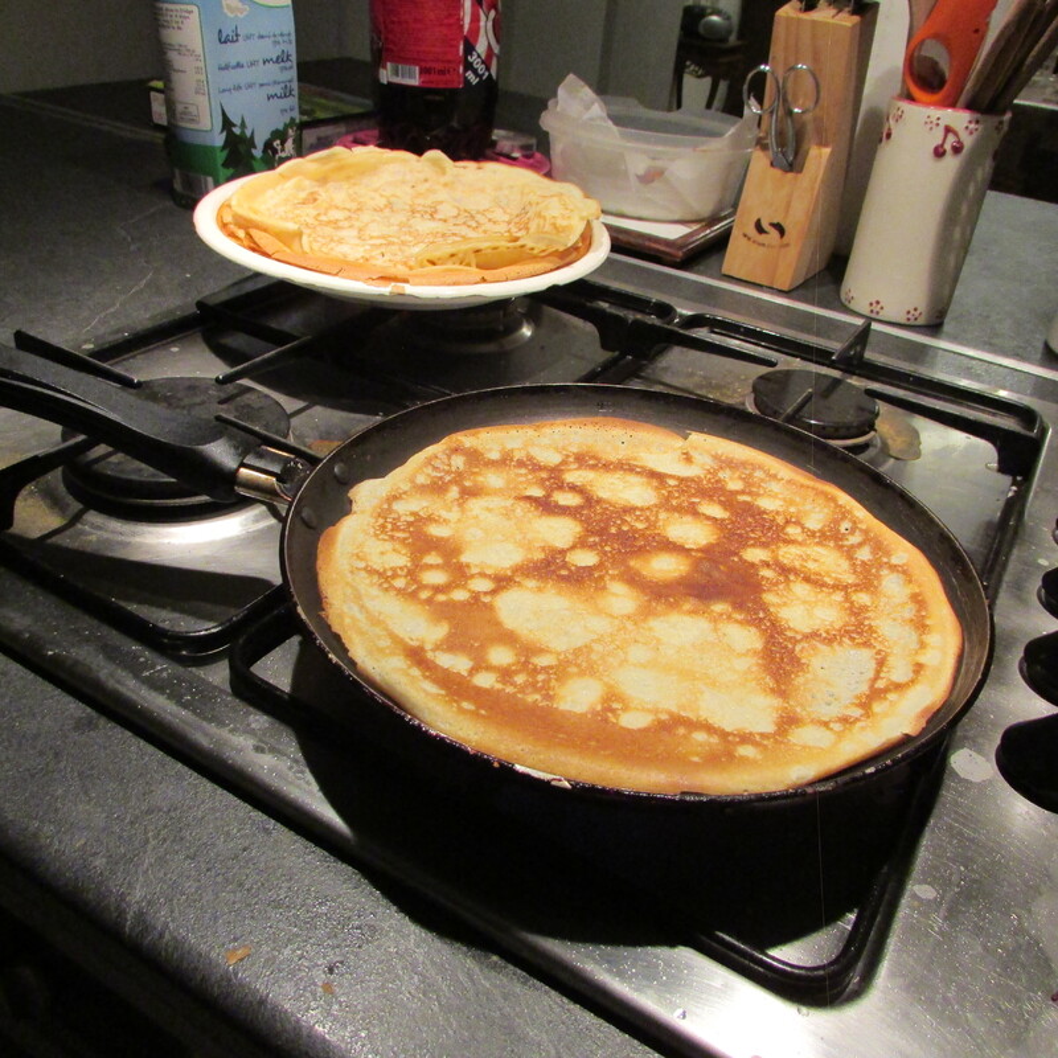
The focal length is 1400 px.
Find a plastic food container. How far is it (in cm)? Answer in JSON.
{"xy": [653, 159], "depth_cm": 105.1}
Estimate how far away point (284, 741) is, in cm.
60.2
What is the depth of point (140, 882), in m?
0.566
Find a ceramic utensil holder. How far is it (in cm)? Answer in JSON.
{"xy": [921, 212], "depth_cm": 92.7}
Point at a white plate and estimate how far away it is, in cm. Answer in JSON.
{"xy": [389, 291], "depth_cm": 79.8}
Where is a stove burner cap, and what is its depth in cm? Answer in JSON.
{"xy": [151, 484], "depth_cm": 70.5}
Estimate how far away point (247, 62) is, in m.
0.985
